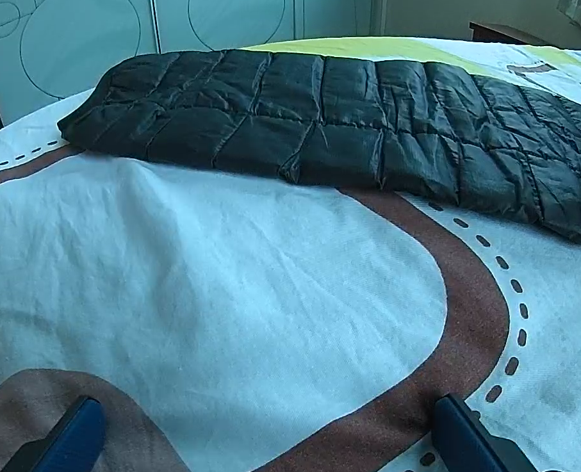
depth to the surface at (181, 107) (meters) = 0.20
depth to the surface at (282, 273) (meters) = 0.13
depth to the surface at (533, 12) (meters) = 1.32
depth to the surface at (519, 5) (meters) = 1.36
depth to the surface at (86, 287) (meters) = 0.13
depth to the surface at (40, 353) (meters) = 0.10
